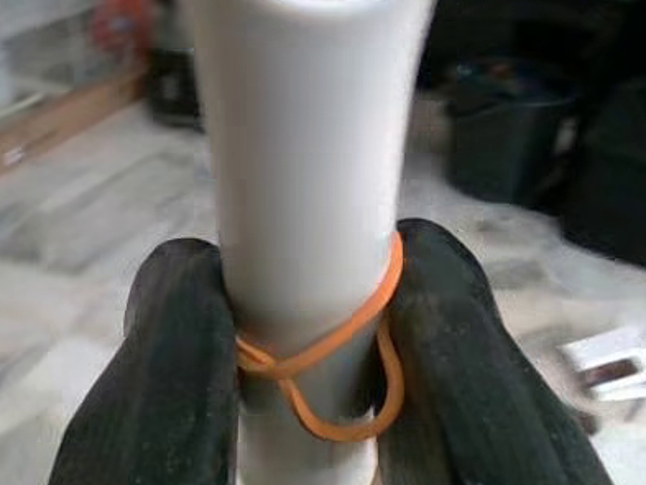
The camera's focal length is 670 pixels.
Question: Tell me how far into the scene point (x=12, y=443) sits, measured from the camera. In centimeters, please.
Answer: 97.8 cm

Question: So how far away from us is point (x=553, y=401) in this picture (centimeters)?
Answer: 7.7 cm

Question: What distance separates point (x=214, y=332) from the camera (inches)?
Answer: 2.7 in

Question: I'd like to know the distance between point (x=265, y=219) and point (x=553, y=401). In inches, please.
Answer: 1.5 in

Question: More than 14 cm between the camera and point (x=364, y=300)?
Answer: no

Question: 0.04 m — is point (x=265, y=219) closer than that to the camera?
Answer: no

